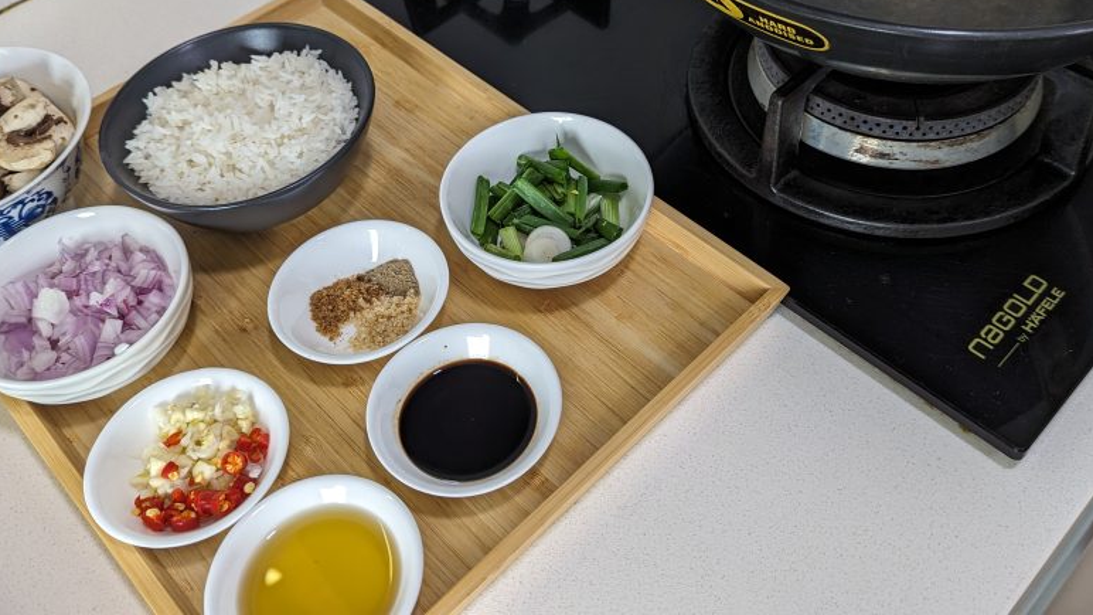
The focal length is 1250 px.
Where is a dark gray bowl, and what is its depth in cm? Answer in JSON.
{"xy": [235, 51], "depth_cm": 68.8}
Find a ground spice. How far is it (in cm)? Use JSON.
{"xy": [367, 306], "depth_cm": 59.8}
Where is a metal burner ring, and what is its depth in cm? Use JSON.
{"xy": [902, 133], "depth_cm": 61.2}
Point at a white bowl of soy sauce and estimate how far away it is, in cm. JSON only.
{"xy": [465, 408], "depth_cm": 56.2}
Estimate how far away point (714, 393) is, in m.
0.577
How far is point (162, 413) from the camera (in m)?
0.560
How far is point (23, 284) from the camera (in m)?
0.594
